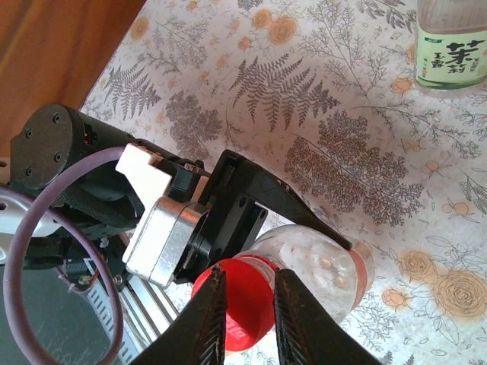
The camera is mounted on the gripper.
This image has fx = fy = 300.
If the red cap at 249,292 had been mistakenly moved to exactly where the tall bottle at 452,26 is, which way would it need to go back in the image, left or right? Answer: Left.
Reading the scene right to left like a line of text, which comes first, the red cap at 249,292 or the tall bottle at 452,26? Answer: The tall bottle.
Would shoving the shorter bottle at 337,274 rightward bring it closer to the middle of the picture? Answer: No.
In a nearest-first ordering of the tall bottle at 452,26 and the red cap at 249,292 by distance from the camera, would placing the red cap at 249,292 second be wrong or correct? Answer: Wrong.
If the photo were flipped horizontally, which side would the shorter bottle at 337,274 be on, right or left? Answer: Left.
